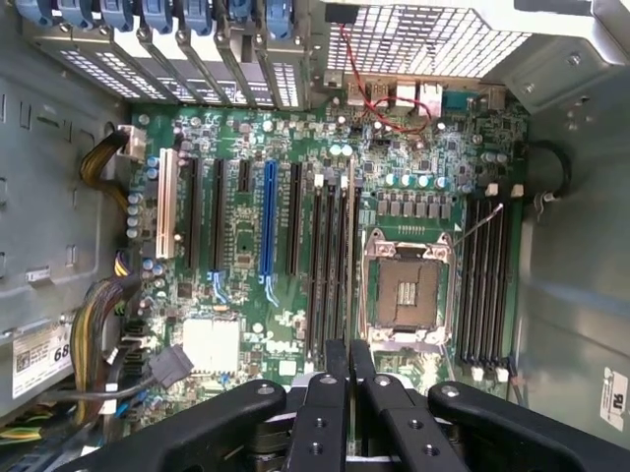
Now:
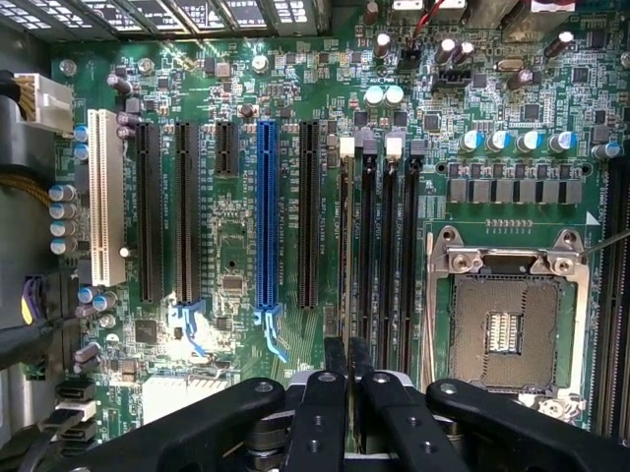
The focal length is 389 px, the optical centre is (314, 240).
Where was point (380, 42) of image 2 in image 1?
[340, 121]
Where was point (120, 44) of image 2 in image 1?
[178, 107]
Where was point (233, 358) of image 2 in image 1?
[242, 308]
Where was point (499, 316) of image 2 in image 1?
[404, 283]
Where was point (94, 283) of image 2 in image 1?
[157, 256]
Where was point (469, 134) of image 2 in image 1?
[389, 175]
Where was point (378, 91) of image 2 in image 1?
[338, 148]
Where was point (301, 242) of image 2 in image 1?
[289, 235]
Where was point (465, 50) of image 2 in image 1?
[387, 129]
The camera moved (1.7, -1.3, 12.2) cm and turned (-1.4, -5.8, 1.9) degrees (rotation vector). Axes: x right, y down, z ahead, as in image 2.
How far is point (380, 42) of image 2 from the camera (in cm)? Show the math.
Match in image 1: (340, 121)
Lens distortion: small
Without the rotation = (340, 121) rotated by (1.4, 5.8, -1.9) degrees = (376, 108)
Disparity in y = 108 - 42 = 66 px
Pixels from centre = 108 - 240 = -132 px
Depth = (focal length * move down - pixels from centre * move ahead) / disparity = (389 * (-1.3) - (-132) * 12.2) / 66 = (-505.7 - (-1610.4)) / 66 = 1104.7 / 66 = 16.7 cm
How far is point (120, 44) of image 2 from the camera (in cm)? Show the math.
Match in image 1: (178, 107)
Lens distortion: small
Without the rotation = (178, 107) rotated by (1.4, 5.8, -1.9) degrees = (216, 104)
Disparity in x = 216 - 120 = 96 px
Pixels from centre = 216 - 314 = -98 px
Depth = (focal length * move right - pixels from centre * move ahead) / disparity = (389 * 1.7 - (-98) * 12.2) / 96 = (661.3 - (-1195.6)) / 96 = 1856.9 / 96 = 19.3 cm
